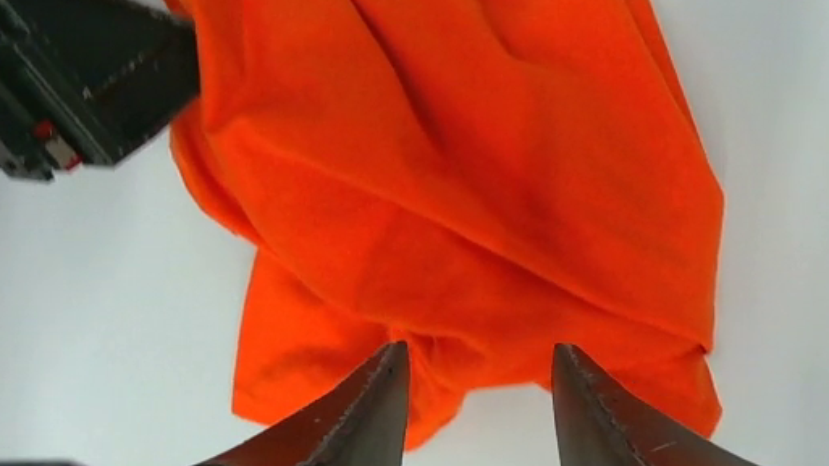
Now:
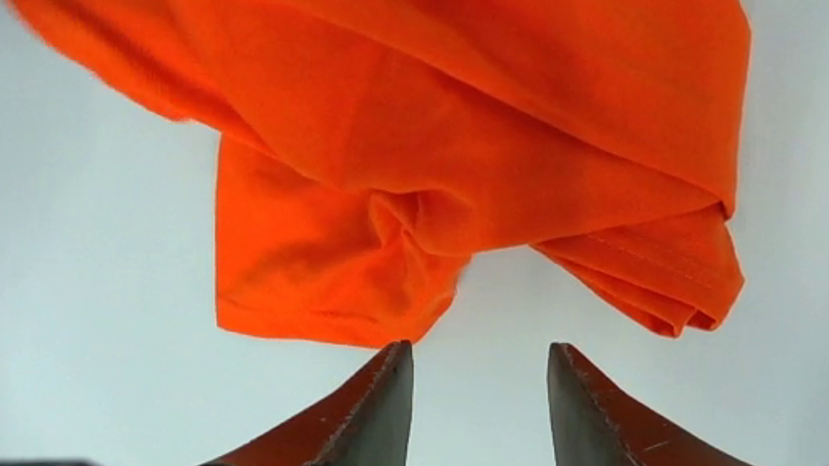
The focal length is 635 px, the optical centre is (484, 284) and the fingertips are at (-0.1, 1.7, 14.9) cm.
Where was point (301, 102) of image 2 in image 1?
[326, 244]
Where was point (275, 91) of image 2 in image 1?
[304, 233]
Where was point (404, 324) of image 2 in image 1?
[413, 432]
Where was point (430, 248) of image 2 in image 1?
[443, 380]
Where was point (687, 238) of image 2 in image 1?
[671, 379]
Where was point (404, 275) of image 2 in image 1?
[415, 394]
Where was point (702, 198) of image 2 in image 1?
[683, 343]
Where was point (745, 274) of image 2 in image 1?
[722, 405]
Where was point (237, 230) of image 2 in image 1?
[261, 331]
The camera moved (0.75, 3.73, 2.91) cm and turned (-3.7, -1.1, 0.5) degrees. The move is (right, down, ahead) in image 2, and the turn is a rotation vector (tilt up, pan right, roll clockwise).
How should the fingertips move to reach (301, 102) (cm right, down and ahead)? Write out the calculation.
In image 1: (326, 244)
Lens distortion: small
Without the rotation = (326, 244) rotated by (3.7, 1.1, -0.5) degrees = (337, 204)
Shift in y = 204 - 102 = 102 px
Pixels from centre = 204 - 284 = -80 px
Depth = (focal length * move down - pixels from centre * move ahead) / shift = (635 * 3.73 - (-80) * 2.91) / 102 = (2368.55 - (-232.8)) / 102 = 2601.35 / 102 = 25.5 cm
Right of the camera = (x - centre x) * depth / focal length = (301 - 484) * 25.5 / 635 = -7.3 cm
Down from the camera = (y - centre y) * depth / focal length = (102 - 284) * 25.5 / 635 = -7.3 cm
Offset = (right, down, depth) - fingertips = (-7.3, -7.3, 25.5) - (-0.1, 1.7, 14.9) = (-7.2, -9.0, 10.6) cm
If I closed now, would that point be between the fingertips? no
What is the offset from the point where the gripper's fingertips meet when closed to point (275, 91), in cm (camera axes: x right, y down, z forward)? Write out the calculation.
In image 1: (304, 233)
Lens distortion: small
Without the rotation = (304, 233) rotated by (3.7, 1.1, -0.5) degrees = (315, 193)
Shift in y = 193 - 91 = 102 px
Pixels from centre = 193 - 284 = -91 px
Depth = (focal length * move down - pixels from centre * move ahead) / shift = (635 * 3.73 - (-91) * 2.91) / 102 = (2368.55 - (-264.81)) / 102 = 2633.36 / 102 = 25.8 cm
Right of the camera = (x - centre x) * depth / focal length = (275 - 484) * 25.8 / 635 = -8.5 cm
Down from the camera = (y - centre y) * depth / focal length = (91 - 284) * 25.8 / 635 = -7.8 cm
Offset = (right, down, depth) - fingertips = (-8.5, -7.8, 25.8) - (-0.1, 1.7, 14.9) = (-8.4, -9.5, 10.9) cm
If I closed now, would that point be between the fingertips? no
